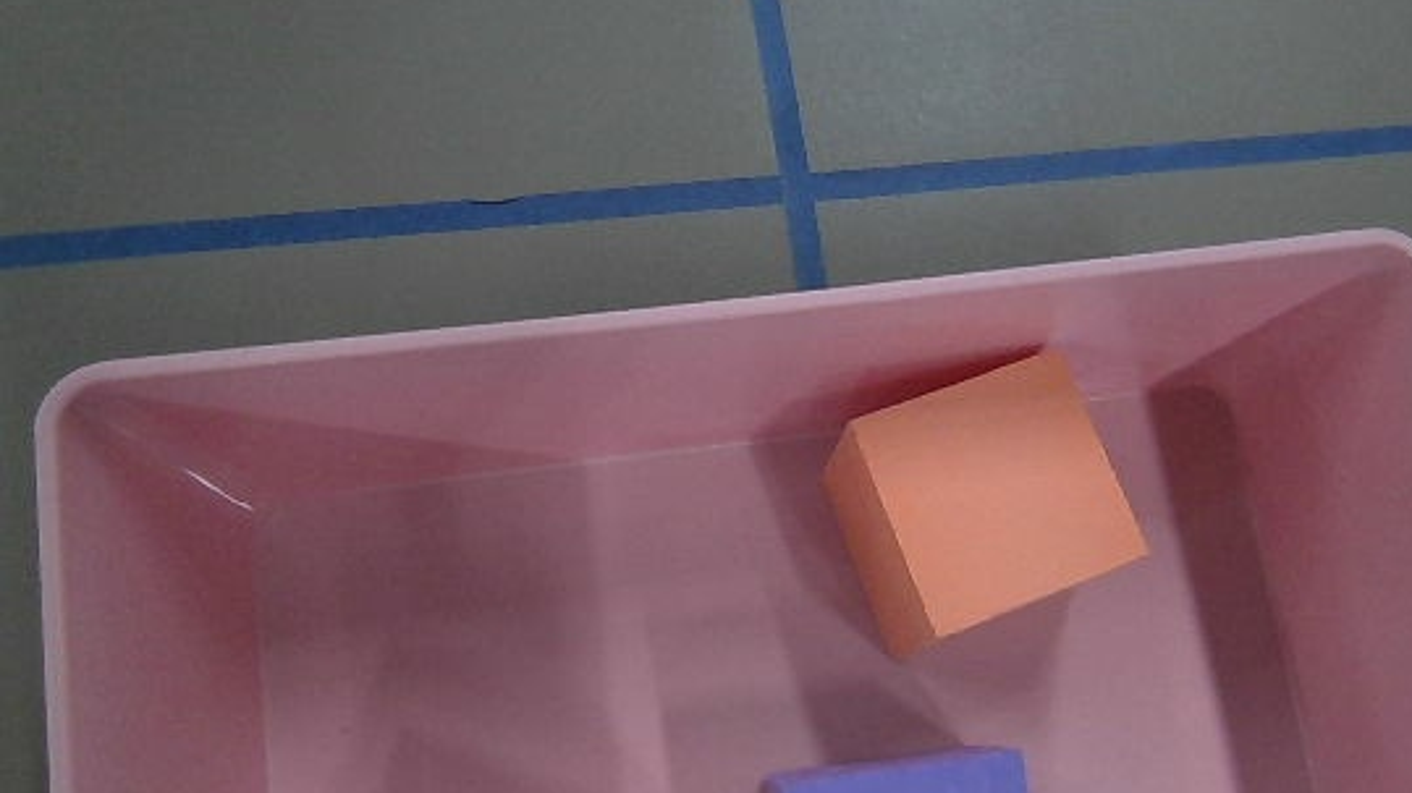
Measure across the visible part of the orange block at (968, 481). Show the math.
Physical size: about 6.1 cm
Edges: (931, 393), (1020, 605)
Apparent size = sqrt((1020 - 931)^2 + (605 - 393)^2) = 230 px
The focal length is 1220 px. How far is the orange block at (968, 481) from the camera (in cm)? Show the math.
Depth = focal length * physical size / apparent size = 1220 * 6.1 / 230 = 32.4 cm
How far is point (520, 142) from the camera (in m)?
0.389
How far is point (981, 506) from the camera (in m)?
0.320
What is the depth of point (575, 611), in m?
0.357
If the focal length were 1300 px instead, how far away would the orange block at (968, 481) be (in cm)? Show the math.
Depth = focal length * physical size / apparent size = 1300 * 6.1 / 230 = 34.5 cm
